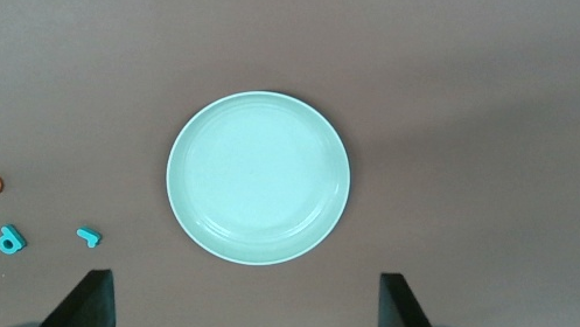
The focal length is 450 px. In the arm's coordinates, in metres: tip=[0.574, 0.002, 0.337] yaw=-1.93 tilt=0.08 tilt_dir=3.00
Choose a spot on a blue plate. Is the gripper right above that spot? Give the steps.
Blue plate: at (258, 169)
Where the gripper would land: (262, 115)
Offset right in the picture ~ -0.006 m
Offset up in the picture ~ -0.063 m
Picture right, in the arm's axes = (cos(yaw), sin(yaw)) = (cos(-1.93), sin(-1.93)) = (-0.352, -0.936)
Picture up, in the arm's axes = (-sin(yaw), cos(yaw)) = (0.936, -0.352)
Move = offset right * picture right + offset up * picture up = -0.006 * (-0.352, -0.936) + (-0.063) * (0.936, -0.352) = (-0.057, 0.028) m
New position = tip + move = (0.574, 0.002) + (-0.057, 0.028) = (0.517, 0.030) m
Length of the move = sqrt((-0.057)**2 + 0.028**2) = 0.064 m
Lined up (within 0.02 m)? 0.064 >= 0.02, so no
